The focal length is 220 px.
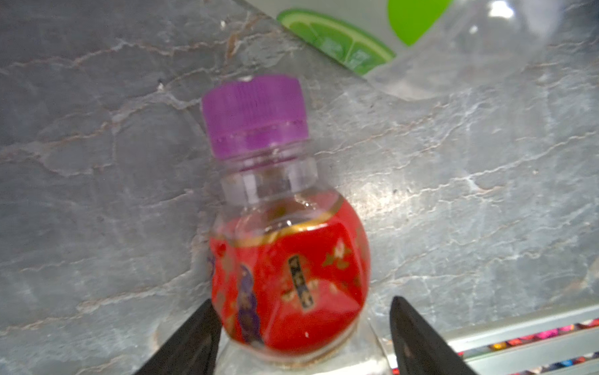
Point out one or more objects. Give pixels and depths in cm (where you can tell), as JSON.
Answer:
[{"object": "clear green-labelled bottle", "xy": [426, 28]}, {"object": "small red-labelled bottle", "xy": [287, 281]}, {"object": "coloured strip", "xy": [548, 334], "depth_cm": 15.6}]

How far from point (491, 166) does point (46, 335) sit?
23.6 cm

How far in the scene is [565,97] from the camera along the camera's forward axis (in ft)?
0.359

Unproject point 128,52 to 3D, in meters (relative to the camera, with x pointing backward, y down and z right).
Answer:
(-0.086, -0.049, -0.066)

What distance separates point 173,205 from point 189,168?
0.018 meters

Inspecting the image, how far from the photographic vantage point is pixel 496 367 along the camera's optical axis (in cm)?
15.7

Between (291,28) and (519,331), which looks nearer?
(291,28)

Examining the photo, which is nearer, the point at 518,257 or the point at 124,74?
the point at 124,74

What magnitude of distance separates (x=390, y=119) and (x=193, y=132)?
8.8cm

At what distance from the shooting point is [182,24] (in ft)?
0.282

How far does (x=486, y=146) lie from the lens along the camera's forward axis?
11.2 cm

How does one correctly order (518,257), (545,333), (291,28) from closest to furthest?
(291,28)
(518,257)
(545,333)

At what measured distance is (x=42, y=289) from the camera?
10.7 centimetres

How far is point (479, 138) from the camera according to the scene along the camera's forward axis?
0.362ft

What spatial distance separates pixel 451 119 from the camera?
0.106m

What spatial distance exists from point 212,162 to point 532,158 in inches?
6.28

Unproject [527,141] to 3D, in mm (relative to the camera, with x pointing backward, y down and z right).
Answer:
(-113, -22, 115)

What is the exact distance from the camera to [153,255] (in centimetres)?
10.8
